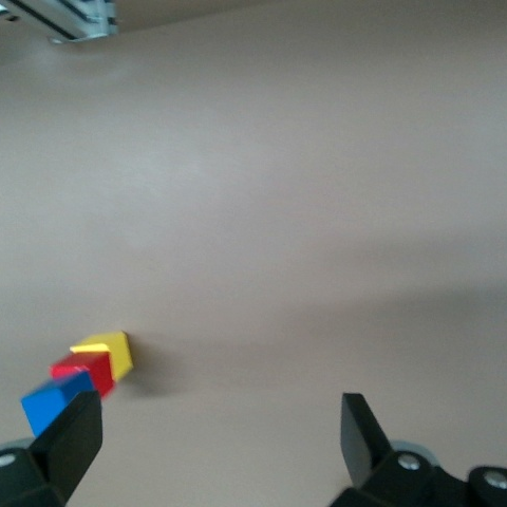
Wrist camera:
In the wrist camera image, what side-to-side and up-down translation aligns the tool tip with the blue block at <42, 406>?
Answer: Left: 19.2 centimetres, down: 11.3 centimetres
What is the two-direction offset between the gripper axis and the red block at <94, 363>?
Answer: Left: 16.2 centimetres, down: 9.4 centimetres
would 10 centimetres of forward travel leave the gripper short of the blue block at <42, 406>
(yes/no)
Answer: Yes
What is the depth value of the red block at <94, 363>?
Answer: 45.1 centimetres
